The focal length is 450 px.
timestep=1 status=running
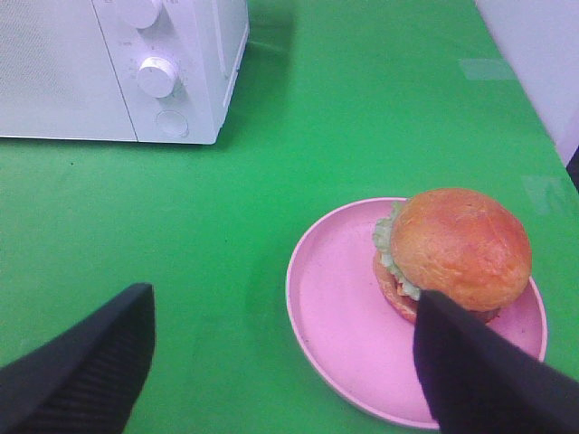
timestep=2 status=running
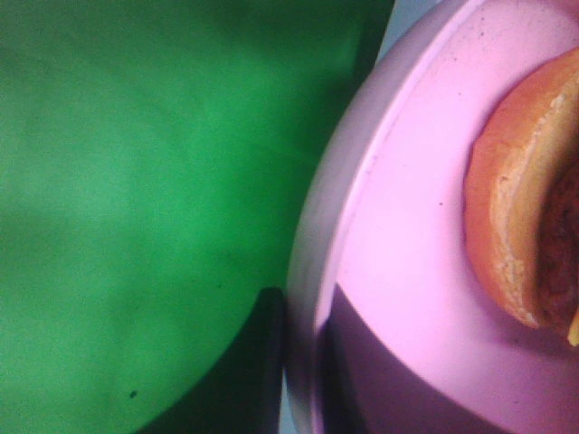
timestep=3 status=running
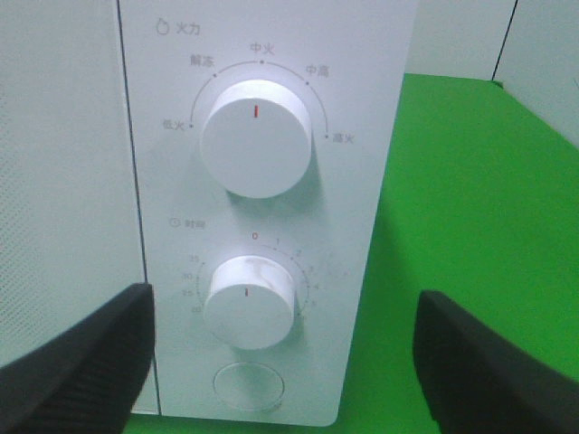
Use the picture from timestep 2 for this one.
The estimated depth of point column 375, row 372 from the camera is 3.1 in.
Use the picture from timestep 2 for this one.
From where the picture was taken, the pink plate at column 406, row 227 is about 5.3 in away.
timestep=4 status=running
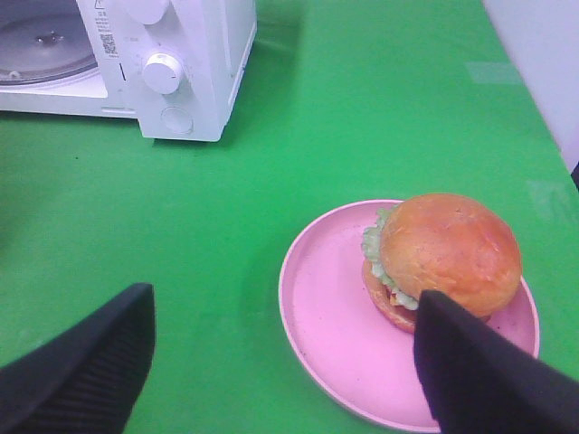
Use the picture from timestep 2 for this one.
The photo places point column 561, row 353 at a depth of 6.6 in.
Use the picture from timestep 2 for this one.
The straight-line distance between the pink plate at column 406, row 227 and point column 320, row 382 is 2.5 in.
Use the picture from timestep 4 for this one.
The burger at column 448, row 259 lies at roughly 12.5 in from the camera.
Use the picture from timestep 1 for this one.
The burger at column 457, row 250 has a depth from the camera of 11.8 in.
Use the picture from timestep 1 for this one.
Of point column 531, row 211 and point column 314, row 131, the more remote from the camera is point column 314, row 131.
